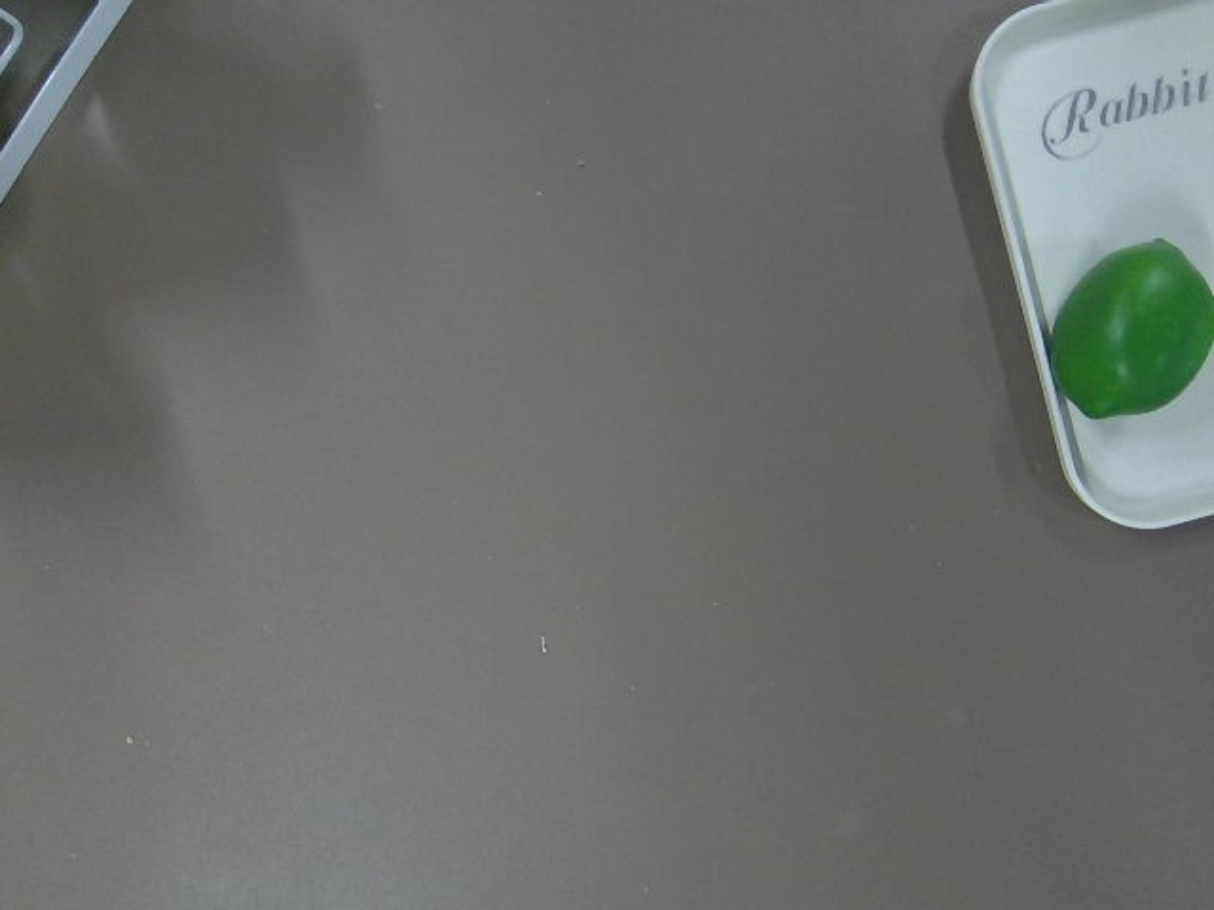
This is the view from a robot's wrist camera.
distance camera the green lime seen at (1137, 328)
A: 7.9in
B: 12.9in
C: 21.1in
B: 12.9in
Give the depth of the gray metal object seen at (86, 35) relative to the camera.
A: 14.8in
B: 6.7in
A: 14.8in
